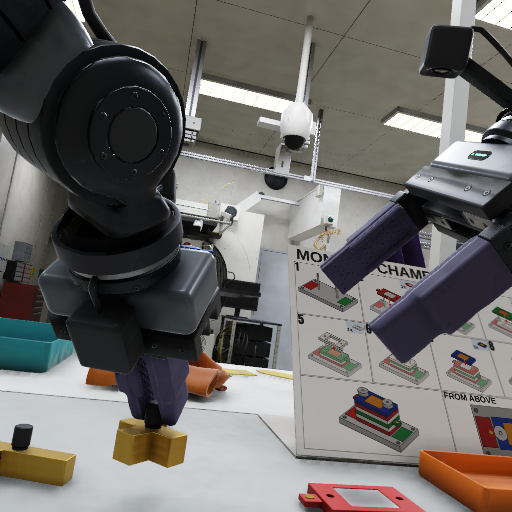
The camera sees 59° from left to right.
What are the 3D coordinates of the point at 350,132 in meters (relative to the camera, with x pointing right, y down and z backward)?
(1.147, -1.498, -5.429)

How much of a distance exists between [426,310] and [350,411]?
1.172 ft

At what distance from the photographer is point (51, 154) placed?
0.597 ft

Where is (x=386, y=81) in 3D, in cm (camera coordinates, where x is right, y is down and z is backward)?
(122.9, -164.3, -421.4)

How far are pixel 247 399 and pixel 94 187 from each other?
2.232 ft

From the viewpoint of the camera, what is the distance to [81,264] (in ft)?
0.737

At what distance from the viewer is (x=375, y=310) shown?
2.138ft

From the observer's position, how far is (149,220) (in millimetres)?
224

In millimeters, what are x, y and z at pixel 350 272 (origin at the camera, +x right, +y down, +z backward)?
(72, 12, -339)

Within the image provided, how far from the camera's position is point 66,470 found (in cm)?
35.5

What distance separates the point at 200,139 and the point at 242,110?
126.7cm

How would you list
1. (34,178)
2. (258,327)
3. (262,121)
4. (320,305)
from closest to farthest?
(320,305) < (262,121) < (258,327) < (34,178)

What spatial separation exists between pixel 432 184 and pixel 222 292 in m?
2.882

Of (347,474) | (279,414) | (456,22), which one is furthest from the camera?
(456,22)

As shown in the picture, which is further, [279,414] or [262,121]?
[262,121]

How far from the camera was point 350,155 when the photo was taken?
6.158 meters

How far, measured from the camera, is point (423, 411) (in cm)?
57.7

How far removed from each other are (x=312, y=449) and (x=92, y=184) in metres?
0.427

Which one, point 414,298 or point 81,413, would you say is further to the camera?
point 81,413

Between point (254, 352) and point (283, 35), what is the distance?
2.868 meters

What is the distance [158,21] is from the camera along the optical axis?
3.787 meters

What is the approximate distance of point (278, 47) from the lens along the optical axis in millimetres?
3917

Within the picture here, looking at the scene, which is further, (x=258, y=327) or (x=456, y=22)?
(x=258, y=327)
